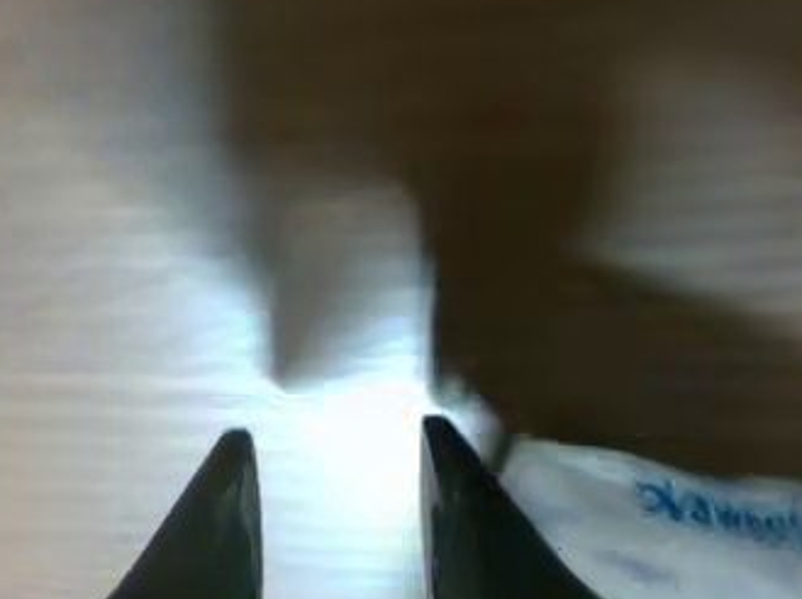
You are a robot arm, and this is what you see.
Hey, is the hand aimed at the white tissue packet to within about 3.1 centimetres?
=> nope
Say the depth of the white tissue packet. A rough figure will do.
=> 11 centimetres
